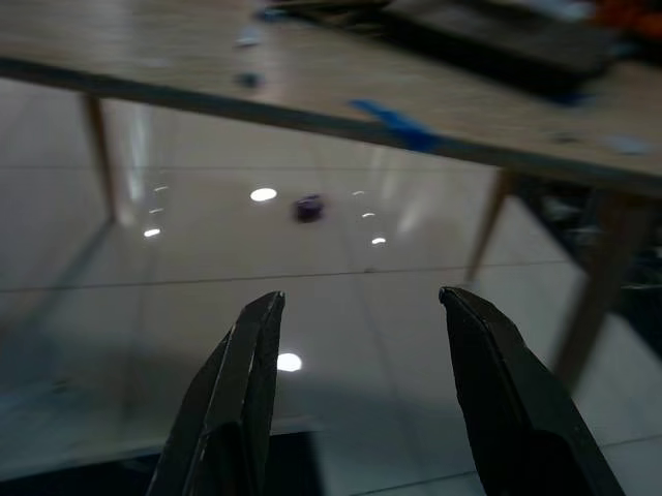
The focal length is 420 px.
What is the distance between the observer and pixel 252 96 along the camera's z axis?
0.354m

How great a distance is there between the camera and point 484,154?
0.350 metres

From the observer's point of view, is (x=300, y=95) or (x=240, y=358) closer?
(x=240, y=358)

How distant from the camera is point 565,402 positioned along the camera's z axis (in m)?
0.072

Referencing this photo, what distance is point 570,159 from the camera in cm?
34.7

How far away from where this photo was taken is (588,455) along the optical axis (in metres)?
0.063

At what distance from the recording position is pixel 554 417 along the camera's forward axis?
0.225 feet

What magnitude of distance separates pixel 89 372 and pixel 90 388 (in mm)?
39

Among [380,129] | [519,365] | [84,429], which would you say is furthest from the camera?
[84,429]

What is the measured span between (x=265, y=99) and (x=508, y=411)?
0.328 metres

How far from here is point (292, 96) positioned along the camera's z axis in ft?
1.203

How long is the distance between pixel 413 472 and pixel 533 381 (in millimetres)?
929

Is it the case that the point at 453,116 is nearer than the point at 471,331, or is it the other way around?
the point at 471,331

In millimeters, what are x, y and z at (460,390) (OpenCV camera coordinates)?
(30, 34, 96)

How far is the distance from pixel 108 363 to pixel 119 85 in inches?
31.42

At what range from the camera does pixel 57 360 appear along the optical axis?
93.3 cm

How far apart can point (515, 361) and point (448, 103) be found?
0.373 meters

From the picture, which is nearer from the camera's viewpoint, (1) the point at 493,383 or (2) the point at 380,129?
(1) the point at 493,383

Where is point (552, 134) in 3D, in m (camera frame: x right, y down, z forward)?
(0.203, -0.099, 0.383)

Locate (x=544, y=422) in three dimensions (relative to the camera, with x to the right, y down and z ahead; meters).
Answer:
(0.035, 0.029, 0.068)

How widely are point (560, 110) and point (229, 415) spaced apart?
48.1 cm

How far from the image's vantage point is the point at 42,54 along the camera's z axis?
36.8 cm

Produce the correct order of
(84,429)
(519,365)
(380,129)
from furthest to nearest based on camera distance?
(84,429)
(380,129)
(519,365)
